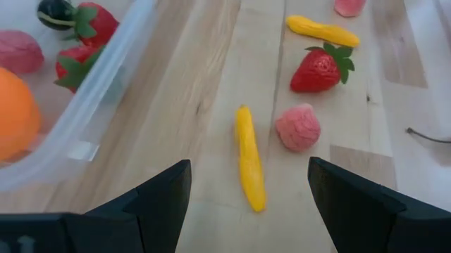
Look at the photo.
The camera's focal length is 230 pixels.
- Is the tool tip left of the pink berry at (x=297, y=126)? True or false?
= True
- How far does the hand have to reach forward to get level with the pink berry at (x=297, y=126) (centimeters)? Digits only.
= 4
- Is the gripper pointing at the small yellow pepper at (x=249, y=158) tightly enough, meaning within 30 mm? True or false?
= True
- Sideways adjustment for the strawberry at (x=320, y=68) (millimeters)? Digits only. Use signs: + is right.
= 56
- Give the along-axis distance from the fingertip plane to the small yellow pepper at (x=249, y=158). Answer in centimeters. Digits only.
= 3
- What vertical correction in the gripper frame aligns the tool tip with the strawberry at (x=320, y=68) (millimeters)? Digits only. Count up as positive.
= 41
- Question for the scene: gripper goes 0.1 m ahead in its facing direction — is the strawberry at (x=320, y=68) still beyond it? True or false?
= False
